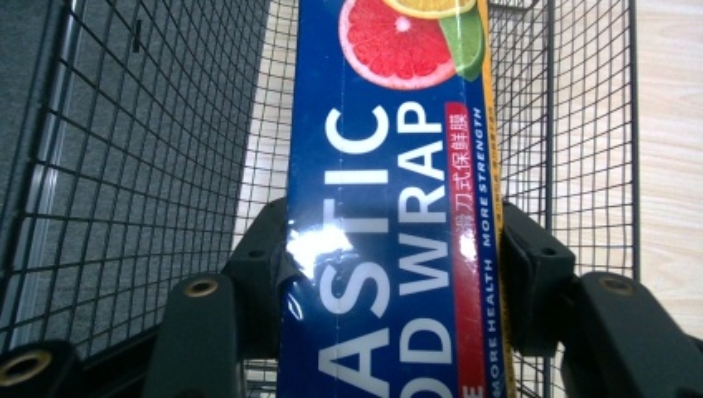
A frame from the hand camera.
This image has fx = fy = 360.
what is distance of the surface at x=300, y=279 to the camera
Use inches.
I'd say 3.1 in.
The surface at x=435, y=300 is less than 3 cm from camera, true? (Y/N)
N
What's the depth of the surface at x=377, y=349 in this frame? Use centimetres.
Roughly 7.4 cm from the viewpoint.
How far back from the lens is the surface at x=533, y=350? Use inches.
I'd estimate 3.0 in.
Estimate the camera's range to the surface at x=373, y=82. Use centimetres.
Looks like 8.9 cm.
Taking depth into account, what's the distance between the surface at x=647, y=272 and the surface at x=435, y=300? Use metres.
Straight line: 0.362 m.
